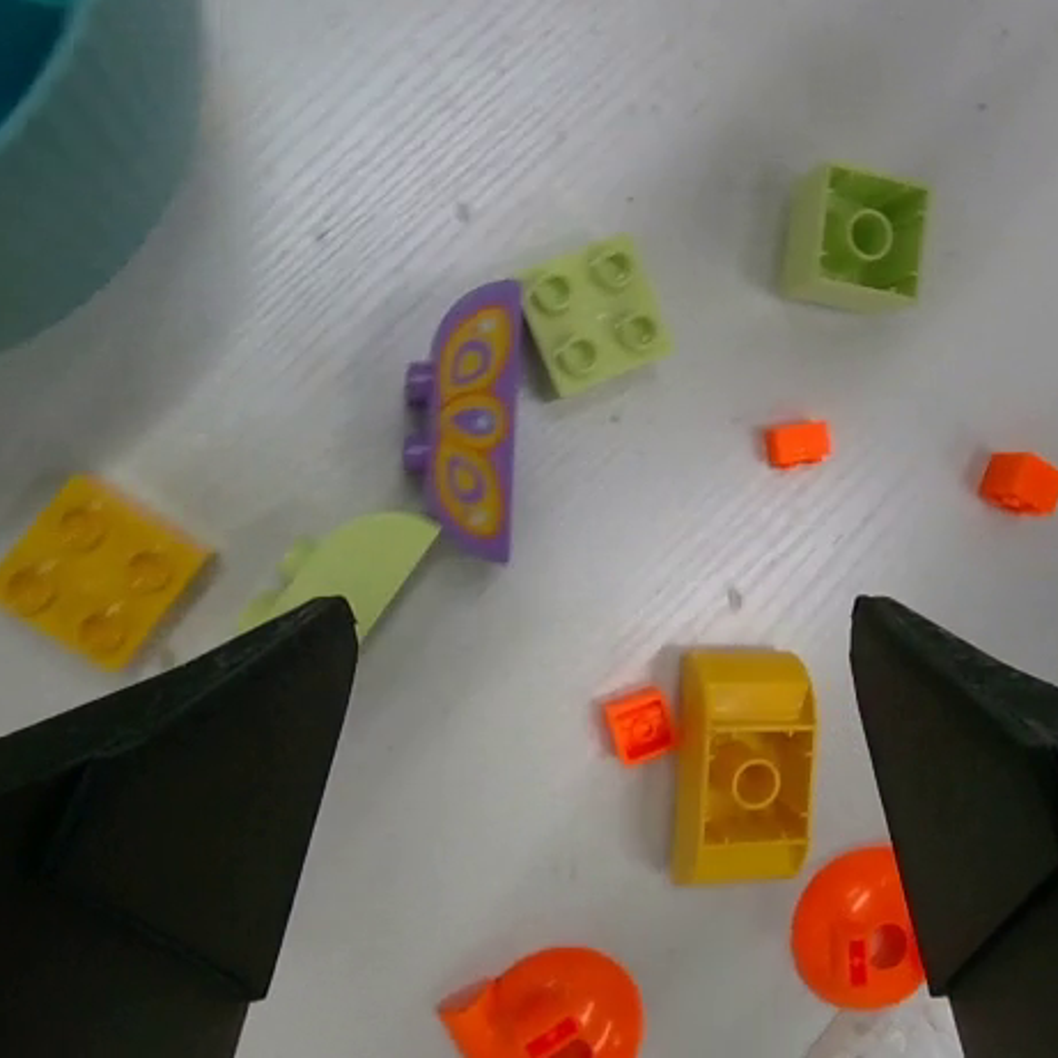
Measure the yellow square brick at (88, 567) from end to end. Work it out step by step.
True size ≈ 3.1 cm
Opposite edges: (29, 528), (161, 616)
Apparent size = √((161 − 29)² + (616 − 528)²) = 159 px
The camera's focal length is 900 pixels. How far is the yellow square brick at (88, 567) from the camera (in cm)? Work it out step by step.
Depth = focal length × true size ÷ apparent size = 900 × 3.1 ÷ 159 = 17.5 cm
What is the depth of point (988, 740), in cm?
9.1
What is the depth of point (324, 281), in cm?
21.6
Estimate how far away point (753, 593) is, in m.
0.251
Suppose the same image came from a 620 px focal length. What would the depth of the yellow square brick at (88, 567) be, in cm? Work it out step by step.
Depth = focal length × true size ÷ apparent size = 620 × 3.1 ÷ 159 = 12.1 cm
